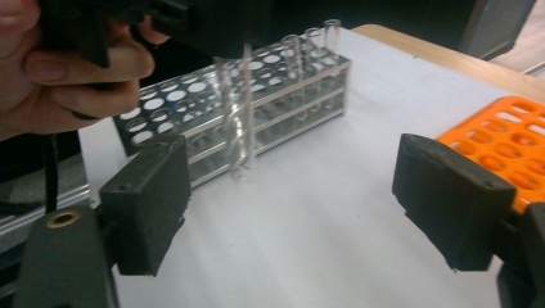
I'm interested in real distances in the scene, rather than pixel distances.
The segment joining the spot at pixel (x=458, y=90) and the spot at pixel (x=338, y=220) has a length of 26.8 centimetres.
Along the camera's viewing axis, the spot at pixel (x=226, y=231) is 24.8 centimetres out.
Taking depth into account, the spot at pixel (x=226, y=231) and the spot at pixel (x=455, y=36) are 150.6 centimetres apart.
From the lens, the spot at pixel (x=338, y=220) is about 24.6 centimetres away.
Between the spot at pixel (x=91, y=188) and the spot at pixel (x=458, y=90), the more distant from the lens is the spot at pixel (x=458, y=90).
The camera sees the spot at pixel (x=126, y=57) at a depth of 15.5 centimetres.
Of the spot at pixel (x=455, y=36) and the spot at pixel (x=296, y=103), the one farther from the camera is the spot at pixel (x=455, y=36).
